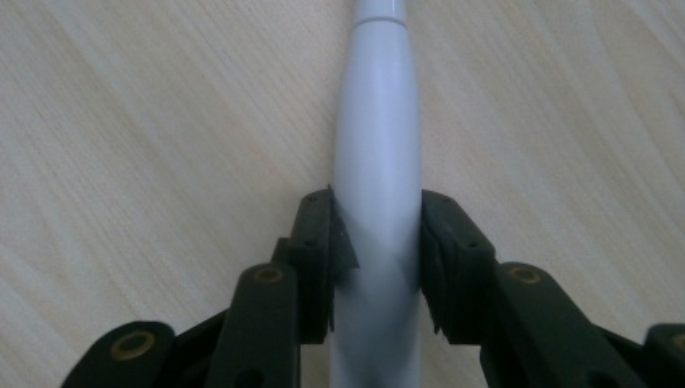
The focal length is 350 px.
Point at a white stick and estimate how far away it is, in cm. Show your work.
Position in the image: (377, 185)
Endpoints: (334, 193), (418, 194)
Size in the image = √((418 - 334)² + (194 - 193)²) = 84 px
Physical size ≈ 2.1 cm
Depth = focal length × physical size / size in the image = 350 × 2.1 / 84 = 8.8 cm
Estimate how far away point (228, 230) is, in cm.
11.3
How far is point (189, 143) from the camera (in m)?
0.113
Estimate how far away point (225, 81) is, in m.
0.113
